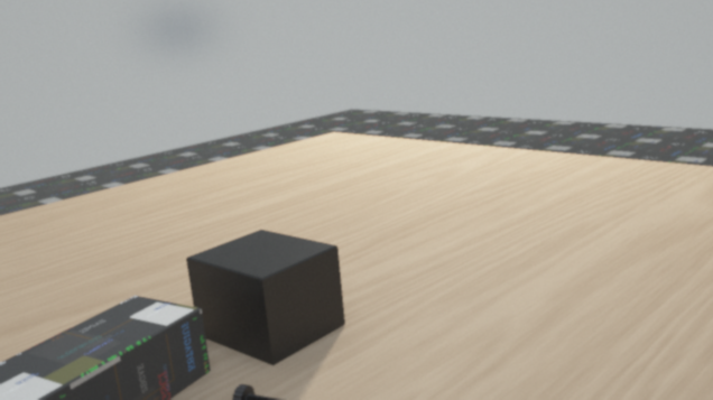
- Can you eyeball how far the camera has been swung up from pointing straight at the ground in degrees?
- 75 deg.
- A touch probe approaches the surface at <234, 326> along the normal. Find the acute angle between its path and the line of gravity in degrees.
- 90 deg.
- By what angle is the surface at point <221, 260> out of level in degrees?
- 1 deg.
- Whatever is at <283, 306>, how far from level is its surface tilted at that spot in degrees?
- 90 deg.
